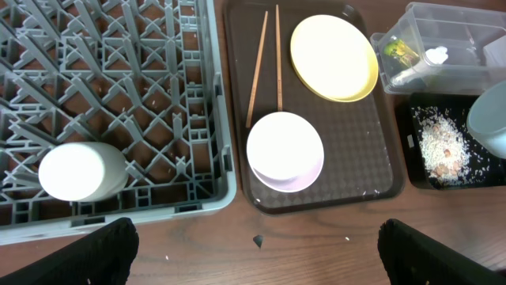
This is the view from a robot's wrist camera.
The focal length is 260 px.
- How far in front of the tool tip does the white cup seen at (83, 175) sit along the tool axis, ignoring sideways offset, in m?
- Approximately 0.139 meters.
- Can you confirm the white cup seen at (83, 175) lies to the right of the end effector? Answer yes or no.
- No.
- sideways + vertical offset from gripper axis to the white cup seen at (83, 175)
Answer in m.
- Left 0.168 meters; down 0.066 meters.
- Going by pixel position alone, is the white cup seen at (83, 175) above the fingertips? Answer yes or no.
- Yes.
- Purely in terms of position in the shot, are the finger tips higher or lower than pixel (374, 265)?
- Higher.
